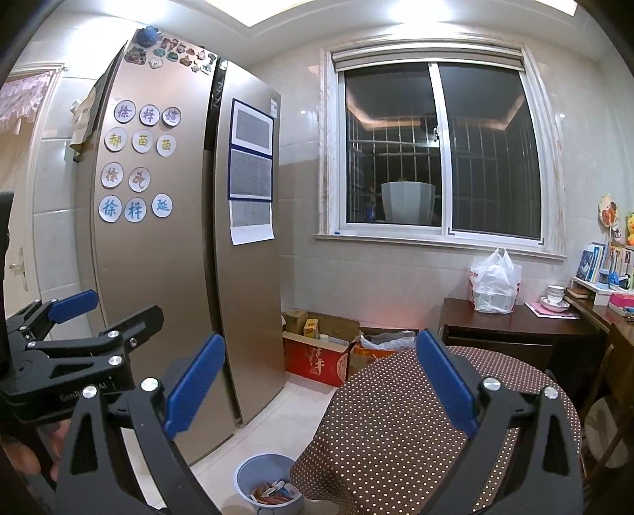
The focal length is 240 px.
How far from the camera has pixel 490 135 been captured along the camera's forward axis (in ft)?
3.454

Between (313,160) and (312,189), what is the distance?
201 millimetres

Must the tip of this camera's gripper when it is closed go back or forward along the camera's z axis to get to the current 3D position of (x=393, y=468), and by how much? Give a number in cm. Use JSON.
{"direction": "forward", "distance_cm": 12.8}

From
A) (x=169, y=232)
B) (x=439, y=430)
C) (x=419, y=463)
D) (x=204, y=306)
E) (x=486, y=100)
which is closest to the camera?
(x=419, y=463)

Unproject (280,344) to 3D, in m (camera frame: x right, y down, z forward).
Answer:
(-0.221, 0.456, 1.342)

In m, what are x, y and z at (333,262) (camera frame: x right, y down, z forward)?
(0.094, -0.021, 1.556)

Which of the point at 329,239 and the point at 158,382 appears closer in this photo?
the point at 158,382

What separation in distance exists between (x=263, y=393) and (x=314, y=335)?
0.490 metres

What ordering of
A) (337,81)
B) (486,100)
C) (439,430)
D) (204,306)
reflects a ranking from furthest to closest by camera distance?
1. (337,81)
2. (486,100)
3. (204,306)
4. (439,430)

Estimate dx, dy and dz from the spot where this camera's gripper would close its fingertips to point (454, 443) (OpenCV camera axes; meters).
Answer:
(0.227, 0.264, 0.150)

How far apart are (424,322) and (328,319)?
634 mm

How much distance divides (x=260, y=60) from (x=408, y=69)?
1277 millimetres

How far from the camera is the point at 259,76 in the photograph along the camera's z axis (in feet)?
5.193

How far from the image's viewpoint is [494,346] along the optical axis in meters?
0.780

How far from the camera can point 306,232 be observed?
161.2 cm

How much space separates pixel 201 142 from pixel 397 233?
3.805 feet

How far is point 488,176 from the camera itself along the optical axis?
1119 mm

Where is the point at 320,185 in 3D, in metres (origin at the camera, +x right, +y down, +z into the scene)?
(0.013, -0.506, 1.492)

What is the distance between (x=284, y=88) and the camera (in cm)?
150.4

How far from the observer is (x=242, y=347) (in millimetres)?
1035

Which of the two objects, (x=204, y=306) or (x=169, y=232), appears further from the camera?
(x=204, y=306)

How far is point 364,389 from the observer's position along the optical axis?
465 mm

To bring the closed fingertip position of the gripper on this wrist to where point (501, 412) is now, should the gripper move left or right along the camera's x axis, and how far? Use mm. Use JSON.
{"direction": "right", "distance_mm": 58}

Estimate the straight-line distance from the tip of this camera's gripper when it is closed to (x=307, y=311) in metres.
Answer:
1.541

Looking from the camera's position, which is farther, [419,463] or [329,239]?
[329,239]

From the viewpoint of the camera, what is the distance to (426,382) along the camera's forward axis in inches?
18.44

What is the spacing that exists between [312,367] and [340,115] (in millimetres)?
1711
